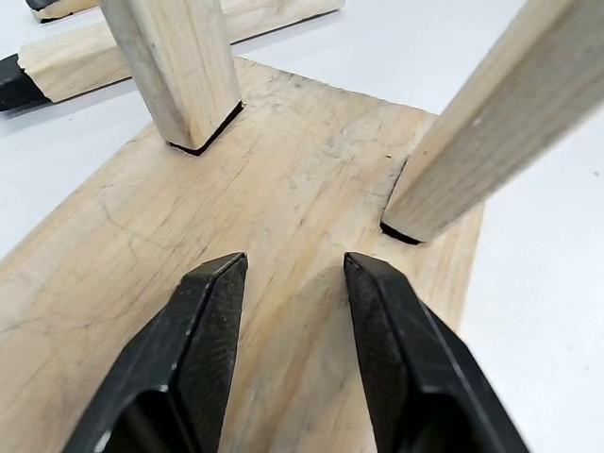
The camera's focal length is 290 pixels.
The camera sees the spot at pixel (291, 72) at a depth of 17.4 cm.
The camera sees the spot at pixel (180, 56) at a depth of 10.9 cm.
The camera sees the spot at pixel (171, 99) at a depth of 11.4 cm.
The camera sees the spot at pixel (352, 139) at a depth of 13.8 cm.
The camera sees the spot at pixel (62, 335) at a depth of 9.3 cm.
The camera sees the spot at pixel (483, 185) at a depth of 7.9 cm.
